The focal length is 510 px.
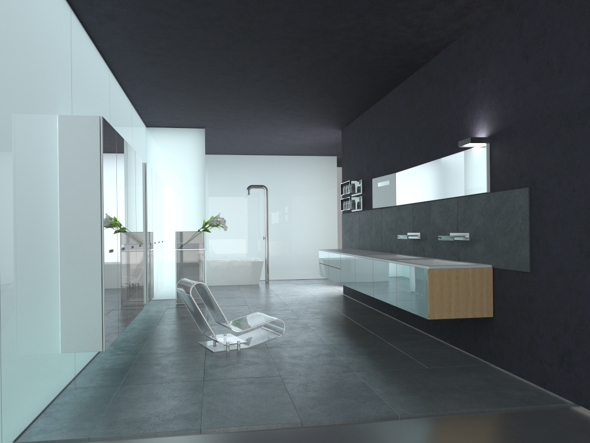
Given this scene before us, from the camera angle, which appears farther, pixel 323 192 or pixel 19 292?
pixel 323 192

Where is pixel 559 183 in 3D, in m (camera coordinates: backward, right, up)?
(-4.42, 2.29, 0.42)

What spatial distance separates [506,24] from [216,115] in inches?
245

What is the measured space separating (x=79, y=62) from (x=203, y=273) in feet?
18.7

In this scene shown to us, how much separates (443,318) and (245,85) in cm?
481

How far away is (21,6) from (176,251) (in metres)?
6.93

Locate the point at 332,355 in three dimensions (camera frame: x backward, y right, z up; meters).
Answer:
(-6.05, 0.45, -1.45)

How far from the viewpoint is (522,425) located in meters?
3.87

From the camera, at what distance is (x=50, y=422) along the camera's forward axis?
3.98 m

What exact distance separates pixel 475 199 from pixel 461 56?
177 centimetres

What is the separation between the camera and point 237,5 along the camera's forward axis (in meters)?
5.23

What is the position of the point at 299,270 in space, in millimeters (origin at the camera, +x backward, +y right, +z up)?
(-15573, 149, -1162)

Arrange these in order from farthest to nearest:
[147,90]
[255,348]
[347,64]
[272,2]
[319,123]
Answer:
[319,123] → [147,90] → [347,64] → [255,348] → [272,2]

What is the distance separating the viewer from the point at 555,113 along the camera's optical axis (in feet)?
14.6

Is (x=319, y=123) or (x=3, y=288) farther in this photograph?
(x=319, y=123)

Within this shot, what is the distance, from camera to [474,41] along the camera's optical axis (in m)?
5.82

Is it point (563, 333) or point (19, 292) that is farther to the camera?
point (563, 333)

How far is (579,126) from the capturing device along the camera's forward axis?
164 inches

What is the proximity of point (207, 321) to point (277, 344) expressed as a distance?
221 centimetres

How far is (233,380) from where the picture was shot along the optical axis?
16.6ft

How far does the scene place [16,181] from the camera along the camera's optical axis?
12.2ft

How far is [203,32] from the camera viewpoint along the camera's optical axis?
593 centimetres

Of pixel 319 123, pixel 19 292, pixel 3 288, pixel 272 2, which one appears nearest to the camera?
pixel 3 288
